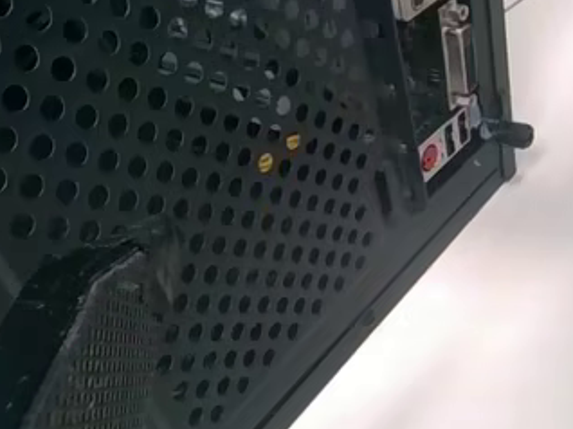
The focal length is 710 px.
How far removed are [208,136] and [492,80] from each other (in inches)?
5.22

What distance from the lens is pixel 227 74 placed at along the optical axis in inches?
6.27

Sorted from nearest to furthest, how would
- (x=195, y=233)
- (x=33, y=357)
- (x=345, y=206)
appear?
(x=33, y=357), (x=195, y=233), (x=345, y=206)

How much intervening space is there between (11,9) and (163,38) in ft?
0.103

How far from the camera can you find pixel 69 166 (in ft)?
0.453

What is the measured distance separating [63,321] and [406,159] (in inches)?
6.38

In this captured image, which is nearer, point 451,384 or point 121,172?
point 121,172

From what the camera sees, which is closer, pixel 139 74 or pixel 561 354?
pixel 139 74

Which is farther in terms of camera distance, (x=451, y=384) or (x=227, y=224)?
(x=451, y=384)

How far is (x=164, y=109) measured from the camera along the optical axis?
15.0 centimetres

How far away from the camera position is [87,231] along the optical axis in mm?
146

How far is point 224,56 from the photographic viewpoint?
15.7 cm

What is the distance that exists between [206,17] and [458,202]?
5.54 inches

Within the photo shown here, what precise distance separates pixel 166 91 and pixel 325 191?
0.061m

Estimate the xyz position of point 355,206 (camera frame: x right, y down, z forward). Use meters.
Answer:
(0.021, -0.002, 0.210)

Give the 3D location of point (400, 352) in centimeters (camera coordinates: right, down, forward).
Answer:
(3.8, 4.6, 23.7)

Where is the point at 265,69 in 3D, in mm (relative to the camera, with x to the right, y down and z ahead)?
(-5, -35, 169)

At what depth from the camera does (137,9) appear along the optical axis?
0.139 meters

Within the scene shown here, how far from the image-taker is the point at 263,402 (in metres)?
0.204

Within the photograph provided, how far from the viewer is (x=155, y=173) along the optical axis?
6.02 inches

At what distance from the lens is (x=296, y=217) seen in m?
0.190

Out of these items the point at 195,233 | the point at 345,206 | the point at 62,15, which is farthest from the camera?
the point at 345,206
